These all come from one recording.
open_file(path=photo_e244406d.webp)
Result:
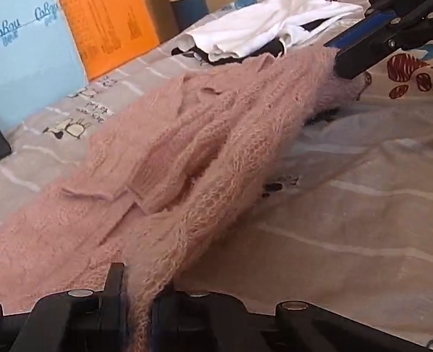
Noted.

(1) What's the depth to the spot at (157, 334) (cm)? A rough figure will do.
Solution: 10 centimeters.
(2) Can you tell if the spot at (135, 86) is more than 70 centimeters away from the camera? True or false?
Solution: False.
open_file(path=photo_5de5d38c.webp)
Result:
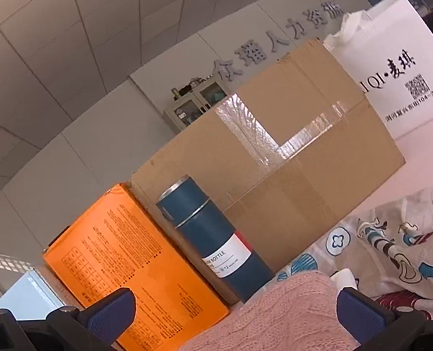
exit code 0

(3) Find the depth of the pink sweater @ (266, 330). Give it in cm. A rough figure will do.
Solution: 22 centimeters.
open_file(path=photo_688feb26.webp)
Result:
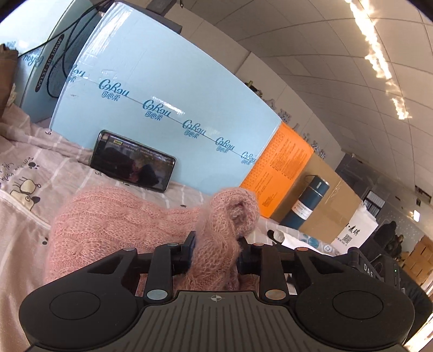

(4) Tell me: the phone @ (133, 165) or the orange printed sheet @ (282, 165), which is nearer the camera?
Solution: The phone.
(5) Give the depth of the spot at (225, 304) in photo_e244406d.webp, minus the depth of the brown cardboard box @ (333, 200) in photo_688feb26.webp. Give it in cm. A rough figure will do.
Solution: -61 centimeters.
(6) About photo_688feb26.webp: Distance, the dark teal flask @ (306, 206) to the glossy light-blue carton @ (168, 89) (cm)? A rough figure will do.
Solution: 53 centimeters.
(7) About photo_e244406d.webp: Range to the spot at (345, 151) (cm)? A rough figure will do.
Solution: 25 centimeters.
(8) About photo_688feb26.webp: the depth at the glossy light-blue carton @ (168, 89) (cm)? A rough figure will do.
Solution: 32 centimeters.
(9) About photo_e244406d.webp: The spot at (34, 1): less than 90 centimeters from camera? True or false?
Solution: True.
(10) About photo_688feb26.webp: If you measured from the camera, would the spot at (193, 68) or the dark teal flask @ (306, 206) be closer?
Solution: The spot at (193, 68).
